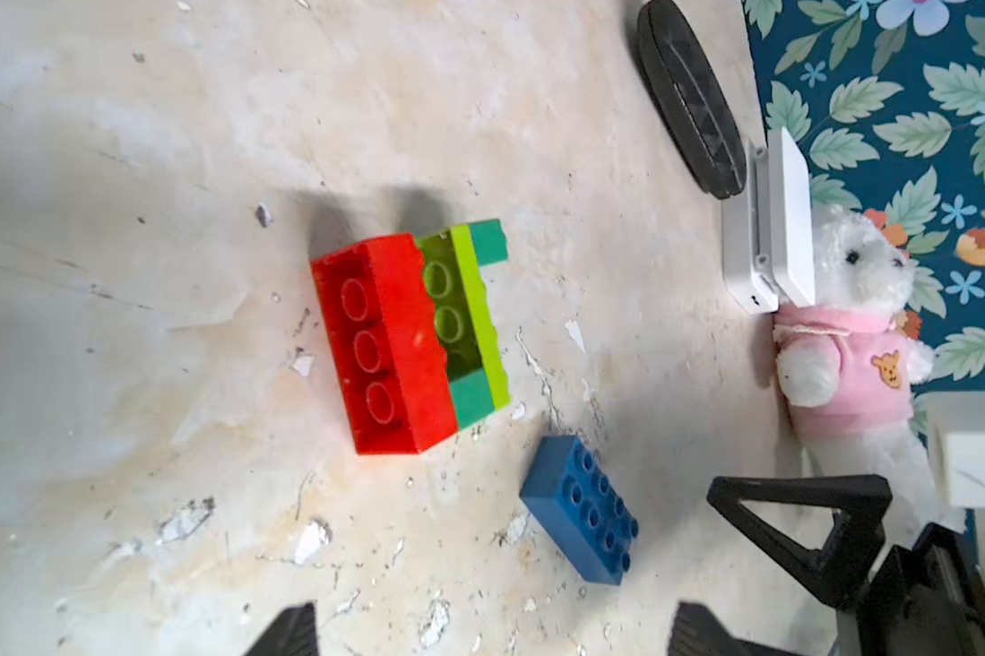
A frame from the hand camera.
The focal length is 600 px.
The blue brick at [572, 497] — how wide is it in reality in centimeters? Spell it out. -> Three centimetres.
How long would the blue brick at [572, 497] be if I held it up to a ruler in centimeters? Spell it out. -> Seven centimetres.
